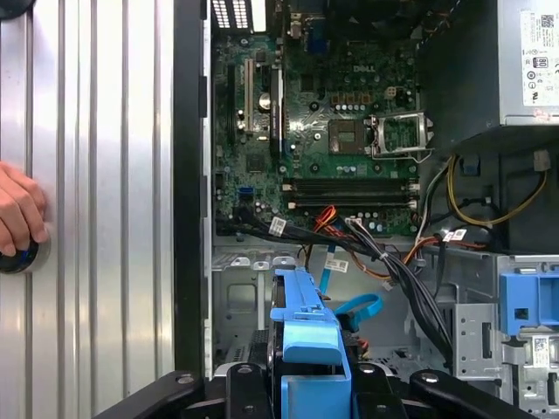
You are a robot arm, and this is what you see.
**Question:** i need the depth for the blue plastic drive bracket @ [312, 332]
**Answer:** 11.4 cm

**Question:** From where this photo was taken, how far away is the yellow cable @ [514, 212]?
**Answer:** 36.9 cm

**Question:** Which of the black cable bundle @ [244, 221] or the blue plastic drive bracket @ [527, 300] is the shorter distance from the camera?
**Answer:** The blue plastic drive bracket

